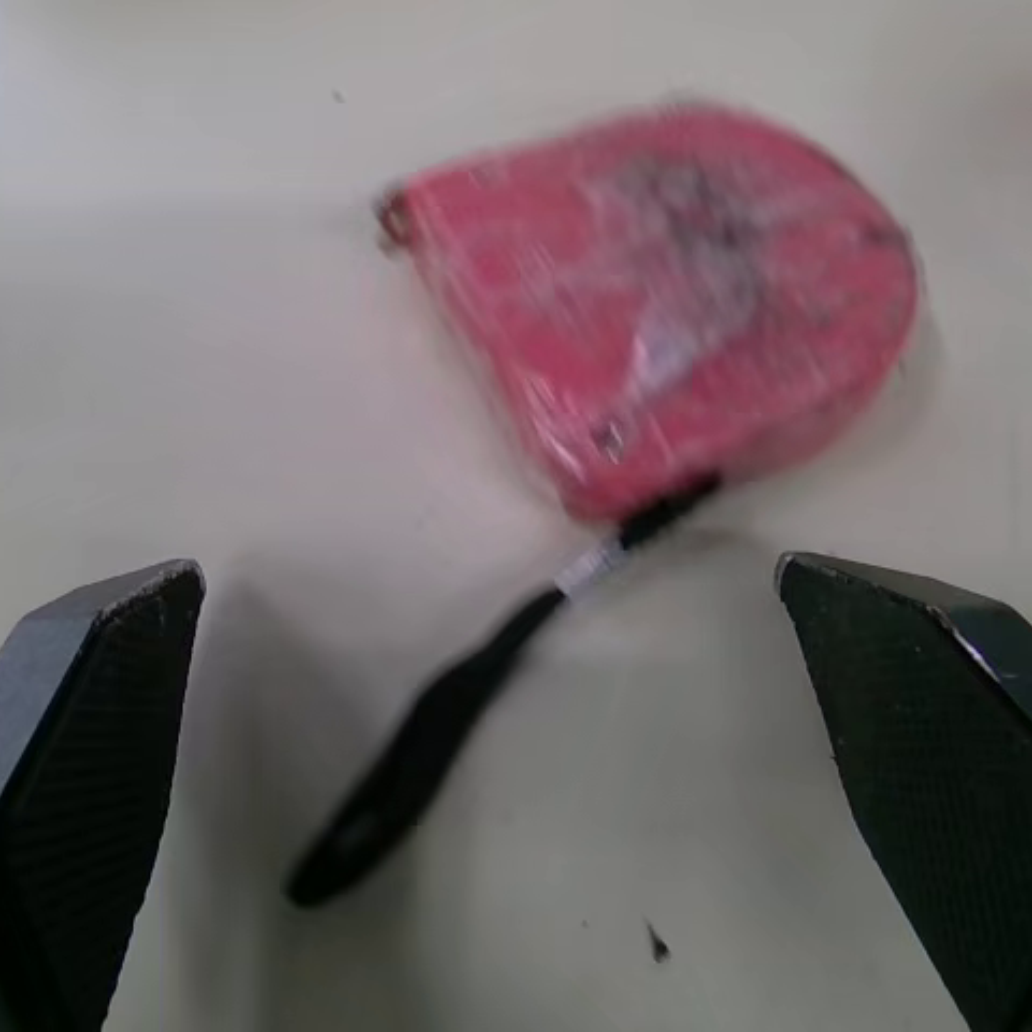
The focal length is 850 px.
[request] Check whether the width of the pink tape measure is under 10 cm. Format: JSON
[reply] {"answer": true}
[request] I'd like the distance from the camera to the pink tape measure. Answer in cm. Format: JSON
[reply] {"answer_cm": 10.4}
